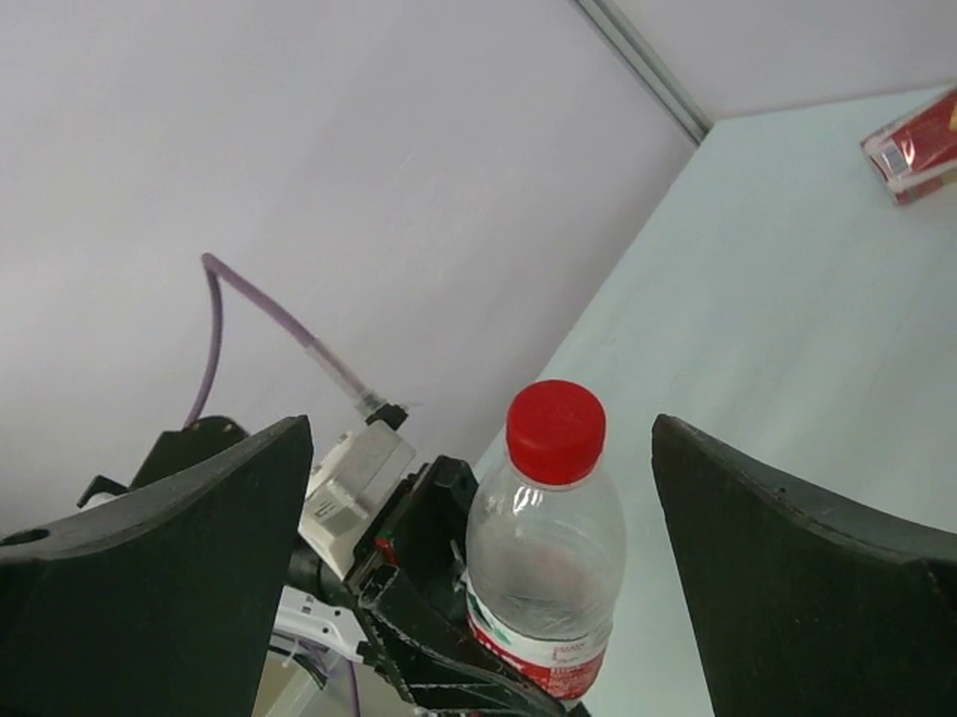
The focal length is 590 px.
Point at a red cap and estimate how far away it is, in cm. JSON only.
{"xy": [557, 417], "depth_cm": 18.9}
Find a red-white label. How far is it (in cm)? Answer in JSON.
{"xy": [562, 668], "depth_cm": 27.0}
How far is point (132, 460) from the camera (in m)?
0.764
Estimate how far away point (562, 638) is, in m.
0.254
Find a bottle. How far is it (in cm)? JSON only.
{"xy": [546, 519], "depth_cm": 21.9}
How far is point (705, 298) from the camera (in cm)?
69.7
